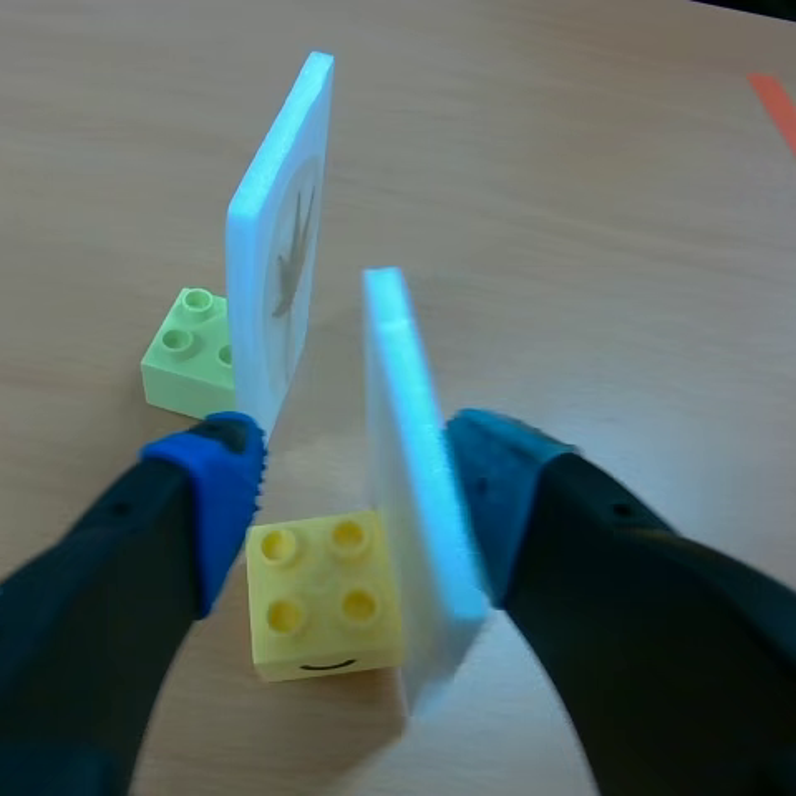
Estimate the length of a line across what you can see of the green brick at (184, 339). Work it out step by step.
True span: about 3.4 cm
Edge pixels: (180, 294), (191, 415)
Apparent span = sqrt((191 - 180)^2 + (415 - 294)^2) = 121 px
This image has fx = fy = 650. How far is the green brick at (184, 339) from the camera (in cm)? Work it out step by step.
Depth = focal length * true span / apparent span = 650 * 3.4 / 121 = 18.3 cm
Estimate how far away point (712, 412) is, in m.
0.223
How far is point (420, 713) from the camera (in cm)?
15.4
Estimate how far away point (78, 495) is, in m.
0.174
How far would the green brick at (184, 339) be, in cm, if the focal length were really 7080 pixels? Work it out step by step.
Depth = focal length * true span / apparent span = 7080 * 3.4 / 121 = 198.9 cm
